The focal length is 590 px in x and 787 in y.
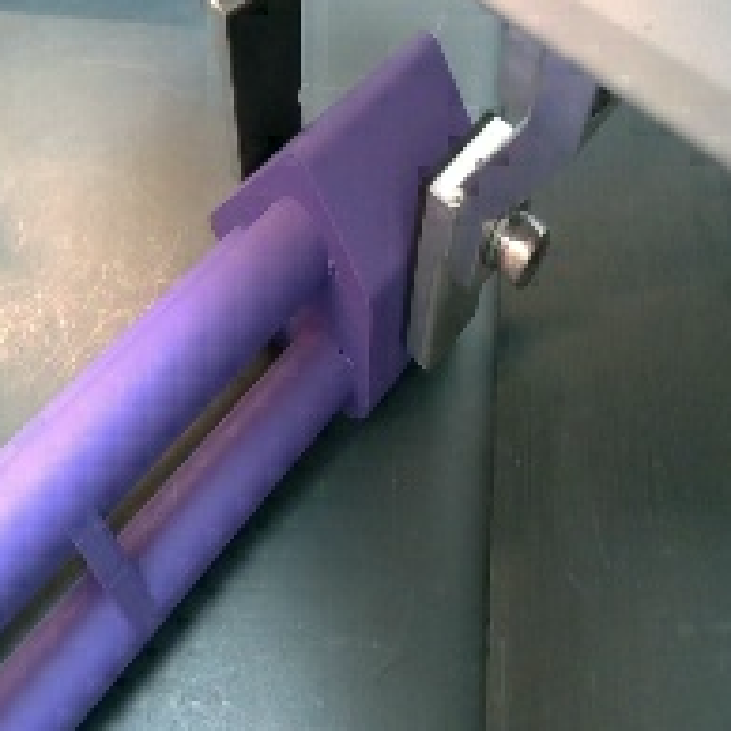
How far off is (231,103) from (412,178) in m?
0.052

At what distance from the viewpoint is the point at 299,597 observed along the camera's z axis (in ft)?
0.411

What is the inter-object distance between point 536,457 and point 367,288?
4.4 cm

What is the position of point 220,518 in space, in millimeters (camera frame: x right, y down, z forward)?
(-32, 25, 127)

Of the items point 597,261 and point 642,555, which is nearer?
point 642,555

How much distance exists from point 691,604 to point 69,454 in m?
0.102

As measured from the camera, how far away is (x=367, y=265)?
0.409 feet

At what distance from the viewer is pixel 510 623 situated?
0.113 metres

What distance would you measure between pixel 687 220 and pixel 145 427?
0.109 m

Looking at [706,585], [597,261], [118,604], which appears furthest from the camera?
[597,261]

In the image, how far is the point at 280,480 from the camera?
13.8 centimetres

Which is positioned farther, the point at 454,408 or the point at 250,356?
the point at 454,408

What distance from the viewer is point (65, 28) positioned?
0.727ft

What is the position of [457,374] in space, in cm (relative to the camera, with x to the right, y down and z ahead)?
(2.3, 0.2, 15.3)

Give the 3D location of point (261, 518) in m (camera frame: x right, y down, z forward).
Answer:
(-0.024, 0.026, 0.133)

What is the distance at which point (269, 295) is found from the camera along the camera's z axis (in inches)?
4.73

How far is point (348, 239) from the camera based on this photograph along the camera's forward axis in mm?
122

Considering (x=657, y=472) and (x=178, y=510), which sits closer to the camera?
(x=657, y=472)

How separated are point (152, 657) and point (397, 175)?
0.092 m

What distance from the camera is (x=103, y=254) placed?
0.550 feet

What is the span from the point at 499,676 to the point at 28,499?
0.286 feet

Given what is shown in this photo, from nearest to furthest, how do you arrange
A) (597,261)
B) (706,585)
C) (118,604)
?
(706,585)
(118,604)
(597,261)

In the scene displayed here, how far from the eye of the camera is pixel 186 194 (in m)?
0.180
